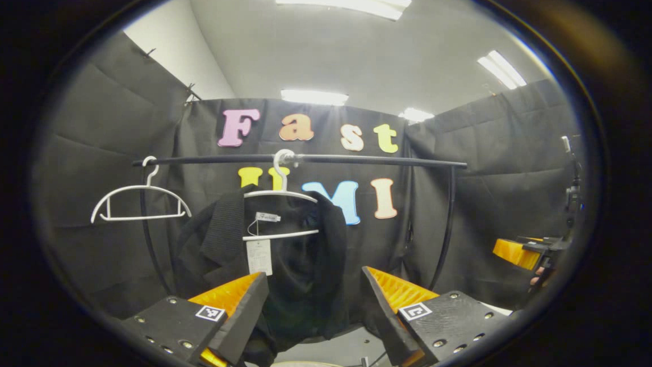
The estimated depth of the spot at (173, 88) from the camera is 879 millimeters.
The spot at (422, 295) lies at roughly 88 millimeters from the camera.
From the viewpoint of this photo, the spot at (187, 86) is 1102 millimeters away.
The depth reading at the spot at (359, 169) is 1274 millimeters.
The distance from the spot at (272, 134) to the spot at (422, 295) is 1353 millimeters.
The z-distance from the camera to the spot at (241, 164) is 1132 millimeters.
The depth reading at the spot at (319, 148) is 1294 millimeters.
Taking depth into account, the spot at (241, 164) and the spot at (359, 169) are 830 millimeters apart.
